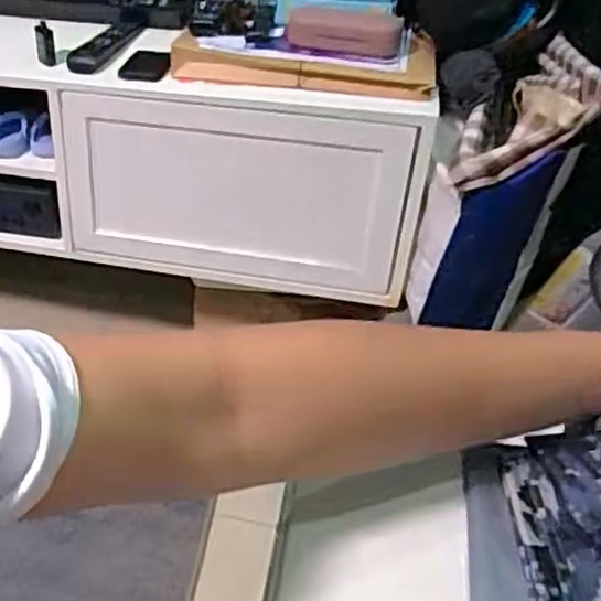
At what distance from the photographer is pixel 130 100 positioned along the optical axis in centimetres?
111.6

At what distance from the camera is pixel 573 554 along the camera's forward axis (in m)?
0.441

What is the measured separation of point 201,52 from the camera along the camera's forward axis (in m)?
1.120

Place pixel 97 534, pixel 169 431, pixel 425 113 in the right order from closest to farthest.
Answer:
1. pixel 169 431
2. pixel 425 113
3. pixel 97 534

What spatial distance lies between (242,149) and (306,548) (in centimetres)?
82.3

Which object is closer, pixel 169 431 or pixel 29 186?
pixel 169 431

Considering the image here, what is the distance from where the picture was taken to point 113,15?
129.3 cm

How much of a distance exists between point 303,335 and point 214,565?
917mm

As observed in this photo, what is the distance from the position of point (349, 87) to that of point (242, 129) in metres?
0.166

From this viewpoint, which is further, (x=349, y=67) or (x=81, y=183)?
(x=81, y=183)

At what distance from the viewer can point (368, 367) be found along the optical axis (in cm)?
38.5

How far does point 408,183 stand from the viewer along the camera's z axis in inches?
45.64

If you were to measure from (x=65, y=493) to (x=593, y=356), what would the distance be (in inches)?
11.32

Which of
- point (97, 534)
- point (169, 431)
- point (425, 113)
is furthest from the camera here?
point (97, 534)

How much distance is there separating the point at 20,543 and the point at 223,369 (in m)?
1.003

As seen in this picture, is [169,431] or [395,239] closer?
[169,431]

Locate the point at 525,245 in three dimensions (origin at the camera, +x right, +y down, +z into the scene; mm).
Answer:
(317, -83, 1163)

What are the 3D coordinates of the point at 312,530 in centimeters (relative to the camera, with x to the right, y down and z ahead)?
(0.5, 12.5, 43.3)

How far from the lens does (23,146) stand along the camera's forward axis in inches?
48.74

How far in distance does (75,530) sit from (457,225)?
2.482ft

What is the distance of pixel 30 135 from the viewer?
4.044 ft

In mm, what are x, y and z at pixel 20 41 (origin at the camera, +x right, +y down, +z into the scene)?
(-465, -433, 1190)

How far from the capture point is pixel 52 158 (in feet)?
4.076
